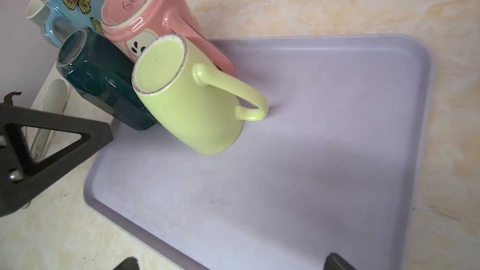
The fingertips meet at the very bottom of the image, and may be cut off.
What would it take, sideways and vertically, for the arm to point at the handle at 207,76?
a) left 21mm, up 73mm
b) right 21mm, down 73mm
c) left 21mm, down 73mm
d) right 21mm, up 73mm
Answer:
a)
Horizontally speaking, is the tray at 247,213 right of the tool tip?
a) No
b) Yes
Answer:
b)
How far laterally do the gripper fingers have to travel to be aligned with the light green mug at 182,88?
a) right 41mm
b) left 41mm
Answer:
b)
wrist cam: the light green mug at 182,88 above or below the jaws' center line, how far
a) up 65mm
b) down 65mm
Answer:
a)
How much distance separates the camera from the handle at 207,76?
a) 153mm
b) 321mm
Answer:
a)
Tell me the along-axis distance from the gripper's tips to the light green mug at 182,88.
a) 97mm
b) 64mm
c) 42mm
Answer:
a)
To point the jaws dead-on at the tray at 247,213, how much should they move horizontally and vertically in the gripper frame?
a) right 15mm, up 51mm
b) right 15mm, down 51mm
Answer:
b)
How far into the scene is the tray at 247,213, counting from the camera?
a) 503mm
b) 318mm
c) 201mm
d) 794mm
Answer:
c)
